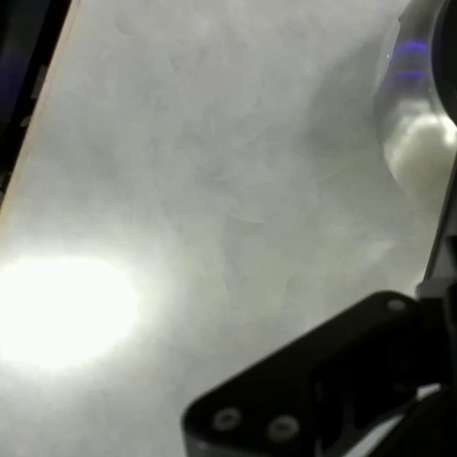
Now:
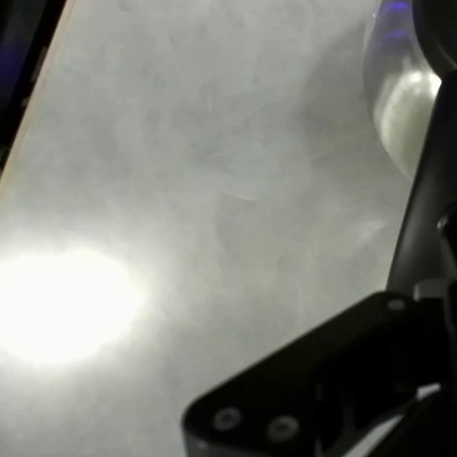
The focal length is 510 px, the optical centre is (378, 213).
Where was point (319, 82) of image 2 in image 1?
[324, 103]
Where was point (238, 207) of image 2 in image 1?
[245, 230]
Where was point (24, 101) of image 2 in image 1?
[24, 121]
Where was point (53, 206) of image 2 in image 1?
[57, 231]
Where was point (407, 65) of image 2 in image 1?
[424, 109]
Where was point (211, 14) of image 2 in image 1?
[212, 35]
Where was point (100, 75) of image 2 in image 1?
[101, 98]
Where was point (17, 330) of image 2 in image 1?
[24, 356]
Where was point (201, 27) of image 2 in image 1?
[202, 49]
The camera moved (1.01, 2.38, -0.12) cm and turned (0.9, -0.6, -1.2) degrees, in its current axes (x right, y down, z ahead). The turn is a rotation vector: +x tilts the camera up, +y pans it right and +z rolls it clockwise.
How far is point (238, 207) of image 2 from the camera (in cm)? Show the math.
Same point in image 1: (245, 230)
Lens distortion: small
With the camera's turn undone = (245, 230) rotated by (-0.9, 0.6, 1.2) degrees = (250, 235)
Parallax in y = 235 - 207 = 28 px
Pixels from centre = 235 - 213 = 22 px
Depth = (focal length * move down - pixels from centre * move ahead) / parallax = (510 * 2.38 - 22 * (-0.12)) / 28 = (1213.8 - (-2.64)) / 28 = 1216.44 / 28 = 43.4 cm
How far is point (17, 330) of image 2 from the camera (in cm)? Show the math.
Same point in image 1: (24, 356)
Lens distortion: small
With the camera's turn undone = (24, 356) rotated by (-0.9, 0.6, 1.2) degrees = (27, 356)
Parallax in y = 356 - 330 = 26 px
Pixels from centre = 356 - 213 = 143 px
Depth = (focal length * move down - pixels from centre * move ahead) / parallax = (510 * 2.38 - 143 * (-0.12)) / 26 = (1213.8 - (-17.16)) / 26 = 1230.96 / 26 = 47.3 cm
